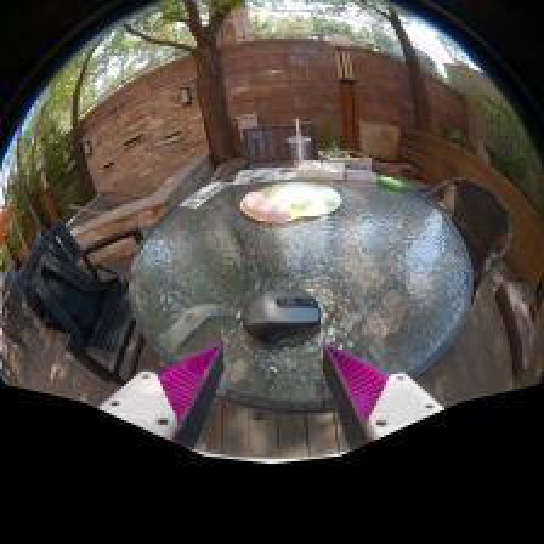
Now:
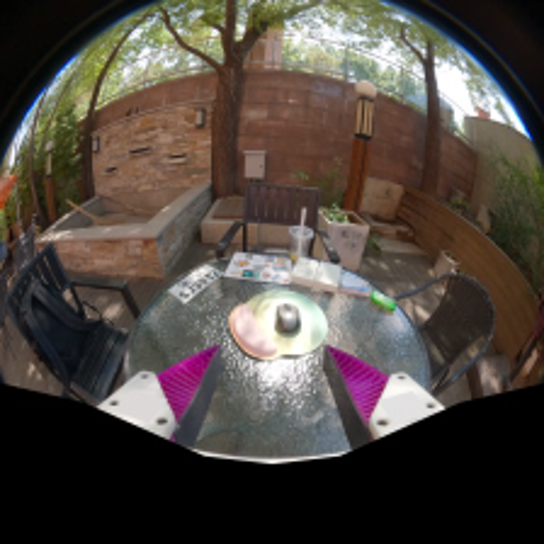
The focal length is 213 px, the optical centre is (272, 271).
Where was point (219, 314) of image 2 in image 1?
[230, 207]
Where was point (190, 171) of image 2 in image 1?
[187, 146]
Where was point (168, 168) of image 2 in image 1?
[165, 149]
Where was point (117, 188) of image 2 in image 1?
[118, 180]
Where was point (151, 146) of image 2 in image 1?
[144, 133]
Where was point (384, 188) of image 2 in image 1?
[381, 130]
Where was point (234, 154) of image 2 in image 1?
[227, 121]
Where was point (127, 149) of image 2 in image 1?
[120, 142]
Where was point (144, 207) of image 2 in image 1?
[148, 190]
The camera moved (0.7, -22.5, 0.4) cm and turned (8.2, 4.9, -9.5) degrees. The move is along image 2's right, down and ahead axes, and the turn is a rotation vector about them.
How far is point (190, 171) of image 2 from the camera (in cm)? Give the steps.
Match in image 1: (187, 146)
Lens distortion: too large to triangulate
Depth ≈ 286.5 cm
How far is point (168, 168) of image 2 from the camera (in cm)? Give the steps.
Match in image 1: (165, 149)
Lens distortion: too large to triangulate
Depth ≈ 281.0 cm
